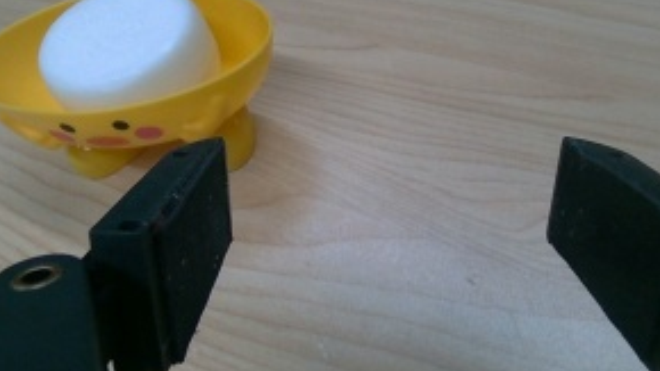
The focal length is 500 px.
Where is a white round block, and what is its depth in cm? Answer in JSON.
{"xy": [126, 44], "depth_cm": 18.2}
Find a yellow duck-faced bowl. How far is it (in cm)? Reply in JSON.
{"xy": [17, 94], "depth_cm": 20.6}
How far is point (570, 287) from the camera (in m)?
0.17
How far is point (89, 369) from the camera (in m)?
0.05
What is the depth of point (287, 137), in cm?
22.9
